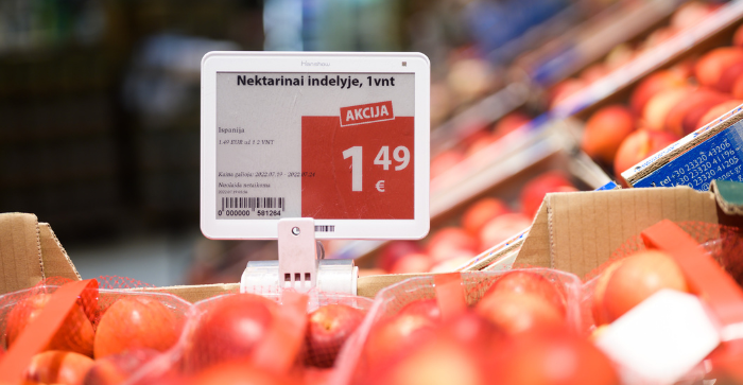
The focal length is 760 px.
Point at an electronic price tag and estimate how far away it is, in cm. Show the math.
Location: (313, 154)
Edges: (201, 190), (428, 118)
Apparent span = sqrt((428 - 201)**2 + (190 - 118)**2) = 238 px
Physical span ~ 13.9 cm
Depth = focal length * physical span / apparent span = 760 * 13.9 / 238 = 44.4 cm
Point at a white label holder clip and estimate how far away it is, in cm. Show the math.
Location: (299, 264)
Edges: (248, 262), (358, 267)
Apparent span = sqrt((358 - 248)**2 + (267 - 262)**2) = 110 px
Physical span ~ 6.4 cm
Depth = focal length * physical span / apparent span = 760 * 6.4 / 110 = 44.2 cm
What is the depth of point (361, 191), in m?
0.446
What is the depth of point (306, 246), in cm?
44.0
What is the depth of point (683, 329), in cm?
34.8
